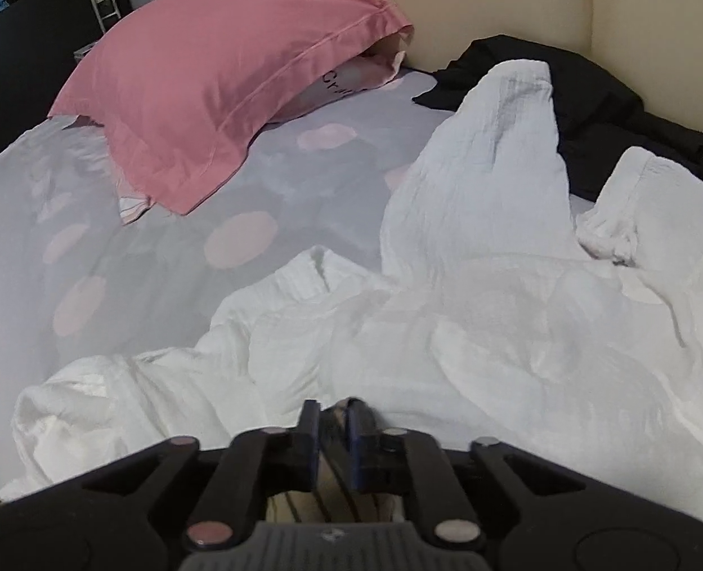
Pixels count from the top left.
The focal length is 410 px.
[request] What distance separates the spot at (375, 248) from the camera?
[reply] About 316 mm
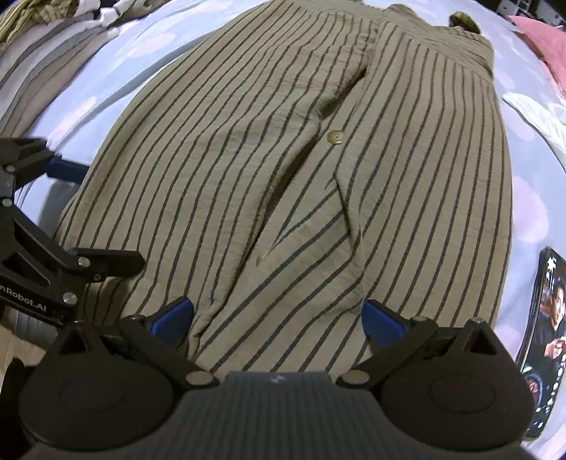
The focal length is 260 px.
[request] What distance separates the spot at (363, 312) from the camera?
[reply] About 118 mm
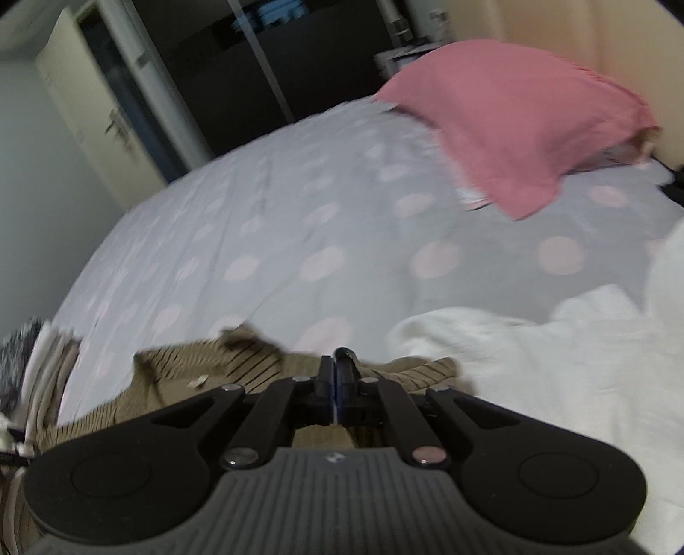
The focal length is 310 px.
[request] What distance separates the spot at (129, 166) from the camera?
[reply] About 1791 mm
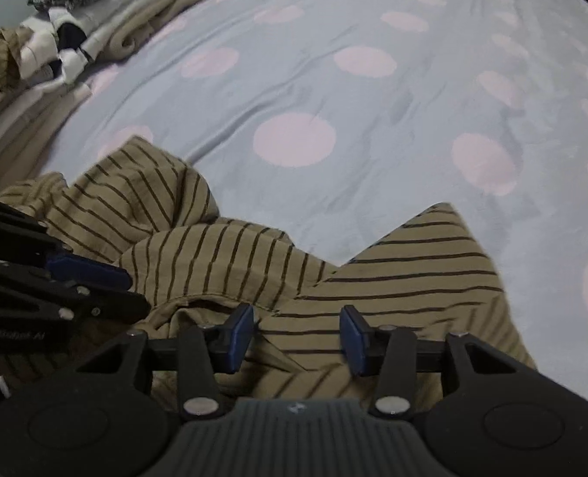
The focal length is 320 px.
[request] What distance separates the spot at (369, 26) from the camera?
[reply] About 355 mm
